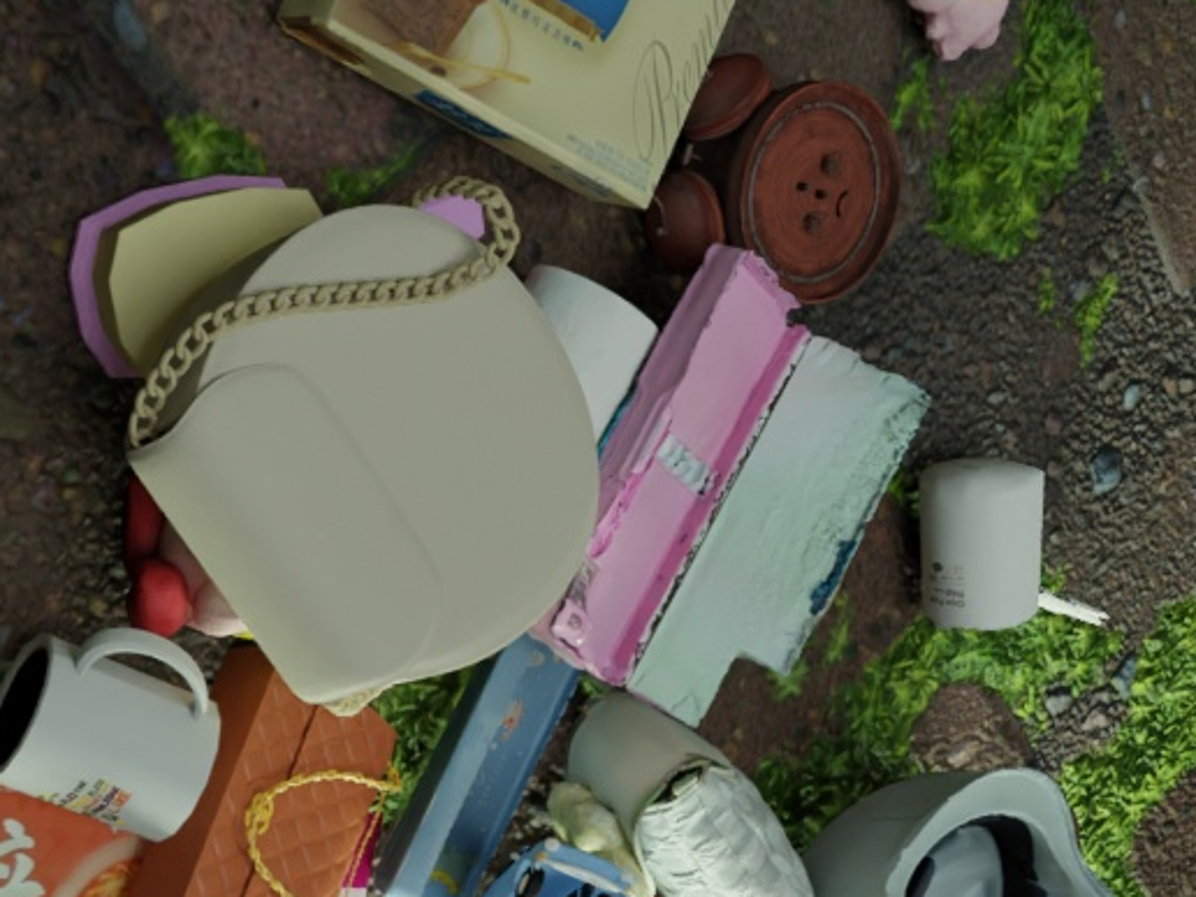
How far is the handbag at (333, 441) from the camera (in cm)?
98.8
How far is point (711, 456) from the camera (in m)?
1.106
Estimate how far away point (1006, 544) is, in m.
1.325
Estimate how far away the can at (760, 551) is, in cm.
122.9
